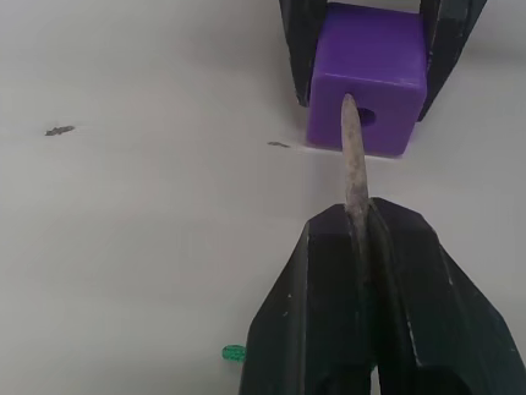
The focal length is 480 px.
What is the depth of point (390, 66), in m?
0.12
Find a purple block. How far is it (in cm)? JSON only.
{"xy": [371, 58], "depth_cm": 12.3}
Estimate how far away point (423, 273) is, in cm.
6.8
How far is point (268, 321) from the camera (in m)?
0.07
